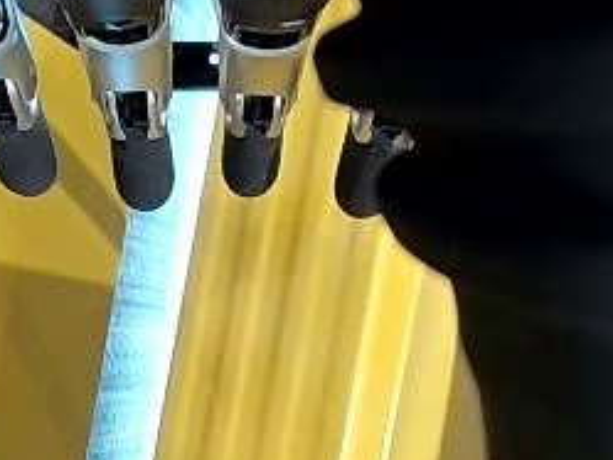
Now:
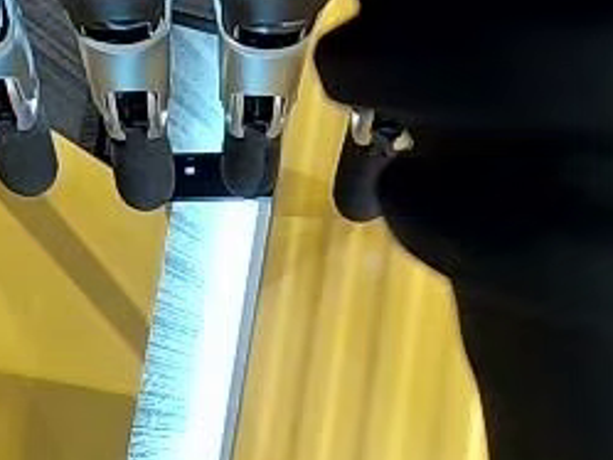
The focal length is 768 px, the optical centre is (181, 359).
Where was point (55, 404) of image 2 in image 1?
[34, 293]
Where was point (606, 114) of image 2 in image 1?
on the gripper
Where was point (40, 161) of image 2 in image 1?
on the gripper
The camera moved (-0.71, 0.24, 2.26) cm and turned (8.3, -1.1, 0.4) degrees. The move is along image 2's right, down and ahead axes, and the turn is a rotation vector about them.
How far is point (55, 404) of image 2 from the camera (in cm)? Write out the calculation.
Same point in image 1: (34, 293)
Lens distortion: small
Without the rotation = (34, 293) rotated by (-8.3, 1.1, -0.4) degrees = (49, 405)
Parallax in x = 49 - 55 = -6 px, too small to triangulate
Depth ≈ 53.6 cm
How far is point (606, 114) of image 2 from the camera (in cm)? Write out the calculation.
Same point in image 1: it moves with the camera, so can't triangulate
Depth ≈ 4.7 cm
